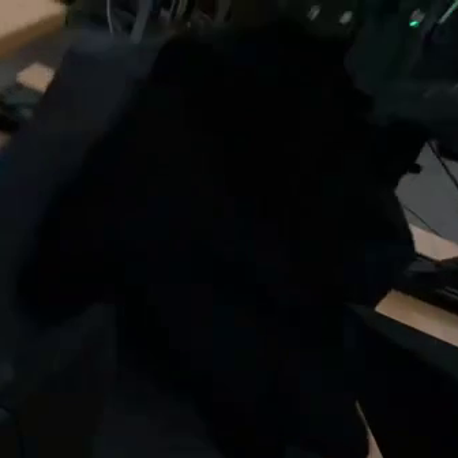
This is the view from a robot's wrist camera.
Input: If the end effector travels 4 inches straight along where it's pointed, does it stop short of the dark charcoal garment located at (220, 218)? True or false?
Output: true
